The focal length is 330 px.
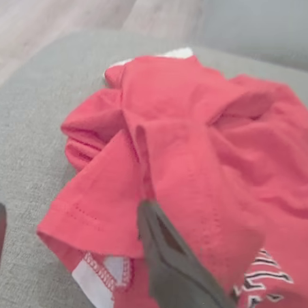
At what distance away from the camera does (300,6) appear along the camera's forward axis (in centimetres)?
64.2

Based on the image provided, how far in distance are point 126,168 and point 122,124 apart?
0.100 feet

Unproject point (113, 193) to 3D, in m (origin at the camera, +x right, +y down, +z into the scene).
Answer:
(-0.019, 0.018, 0.156)

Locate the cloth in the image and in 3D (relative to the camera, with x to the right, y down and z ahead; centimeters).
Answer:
(213, 182), at (1.9, 1.0, 11.9)

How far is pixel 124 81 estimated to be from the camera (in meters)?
0.242

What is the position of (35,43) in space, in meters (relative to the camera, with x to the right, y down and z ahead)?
(-0.389, -0.371, 1.078)

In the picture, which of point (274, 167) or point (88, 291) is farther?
point (274, 167)

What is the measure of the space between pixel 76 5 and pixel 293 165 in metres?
1.358

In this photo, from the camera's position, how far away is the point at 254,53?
58.1 centimetres

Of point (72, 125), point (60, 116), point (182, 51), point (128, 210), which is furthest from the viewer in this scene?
point (182, 51)

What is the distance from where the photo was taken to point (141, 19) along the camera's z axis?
1388 mm

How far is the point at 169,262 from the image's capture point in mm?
81

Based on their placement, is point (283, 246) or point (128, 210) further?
point (283, 246)

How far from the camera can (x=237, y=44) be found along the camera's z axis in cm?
61.0

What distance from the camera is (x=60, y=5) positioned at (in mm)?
1346

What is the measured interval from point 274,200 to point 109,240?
0.127m

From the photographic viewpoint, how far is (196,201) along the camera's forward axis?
0.114 meters

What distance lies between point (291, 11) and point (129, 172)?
574 millimetres
